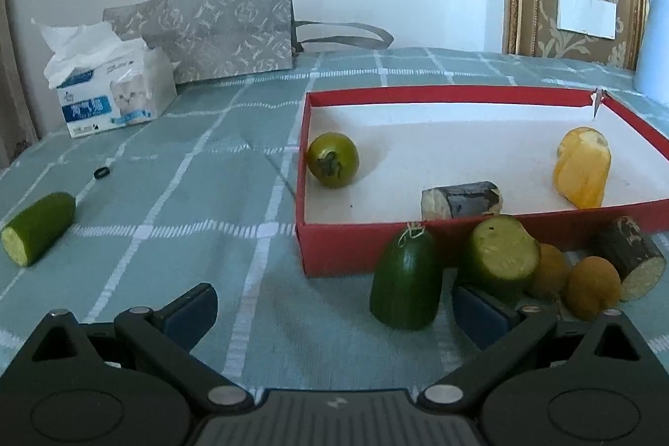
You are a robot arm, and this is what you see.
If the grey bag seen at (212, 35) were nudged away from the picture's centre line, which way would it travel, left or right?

Left

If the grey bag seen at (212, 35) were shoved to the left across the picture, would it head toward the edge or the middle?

The edge

